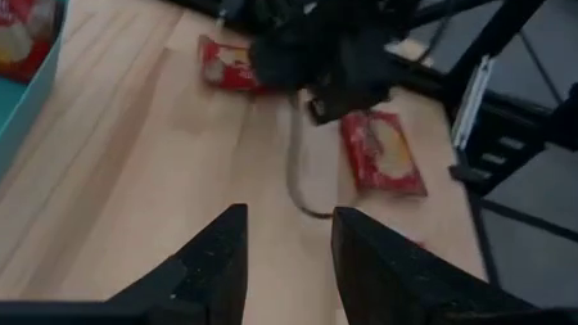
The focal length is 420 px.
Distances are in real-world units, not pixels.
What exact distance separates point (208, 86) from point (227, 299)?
522 millimetres

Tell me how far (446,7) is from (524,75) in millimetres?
2718

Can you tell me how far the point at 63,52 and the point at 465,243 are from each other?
0.576 meters

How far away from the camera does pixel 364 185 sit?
53.9 centimetres

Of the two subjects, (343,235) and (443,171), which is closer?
(343,235)

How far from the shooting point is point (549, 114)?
0.826 metres

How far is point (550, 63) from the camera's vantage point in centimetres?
323.7

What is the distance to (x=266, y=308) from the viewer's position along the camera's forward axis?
0.397 metres

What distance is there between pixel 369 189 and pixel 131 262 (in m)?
0.311

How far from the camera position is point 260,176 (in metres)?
0.499

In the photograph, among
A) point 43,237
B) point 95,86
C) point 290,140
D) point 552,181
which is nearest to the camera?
point 43,237

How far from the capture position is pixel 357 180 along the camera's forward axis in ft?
1.793

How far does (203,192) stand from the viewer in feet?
1.489

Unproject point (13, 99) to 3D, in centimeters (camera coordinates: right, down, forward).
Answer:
(-30.7, -7.0, 43.8)

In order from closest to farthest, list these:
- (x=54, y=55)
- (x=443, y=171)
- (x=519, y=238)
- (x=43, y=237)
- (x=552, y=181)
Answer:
1. (x=43, y=237)
2. (x=54, y=55)
3. (x=443, y=171)
4. (x=519, y=238)
5. (x=552, y=181)

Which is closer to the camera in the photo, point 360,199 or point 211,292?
point 211,292

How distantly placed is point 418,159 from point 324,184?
0.184 m

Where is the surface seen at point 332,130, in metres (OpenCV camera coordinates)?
(0.061, -0.046, 0.605)

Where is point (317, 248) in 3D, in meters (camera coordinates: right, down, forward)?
(0.031, 0.094, 0.462)

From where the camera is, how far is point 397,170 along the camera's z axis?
0.577 metres

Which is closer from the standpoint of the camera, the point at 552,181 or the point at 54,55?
the point at 54,55

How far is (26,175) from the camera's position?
0.389 metres

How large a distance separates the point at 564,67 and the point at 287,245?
360.0 cm
